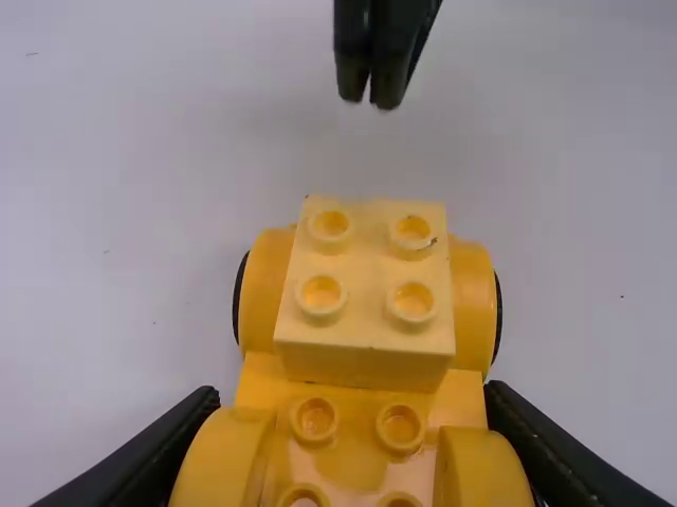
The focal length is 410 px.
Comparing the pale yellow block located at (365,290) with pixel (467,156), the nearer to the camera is the pale yellow block located at (365,290).
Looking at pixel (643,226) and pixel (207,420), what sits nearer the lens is pixel (207,420).
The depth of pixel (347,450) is 7.5cm.
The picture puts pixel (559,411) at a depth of 10.1cm.
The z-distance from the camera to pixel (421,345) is 7.0cm.
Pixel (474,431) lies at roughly 7.4cm from the camera.
